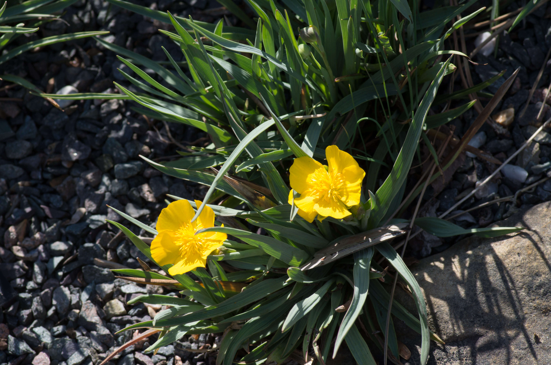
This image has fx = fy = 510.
length (the dead grass blade seen at 355,244) - 41 mm
the yellow flower seen at 326,185 span across - 26 mm
the flower center seen at 190,239 width (real) - 11 mm
the dead grass blade seen at 355,244 grip opening - 5 mm
d(the flower center seen at 190,239, the yellow flower seen at 326,185) - 51 mm
viewer distance to the dead grass blade seen at 355,244 - 180 mm
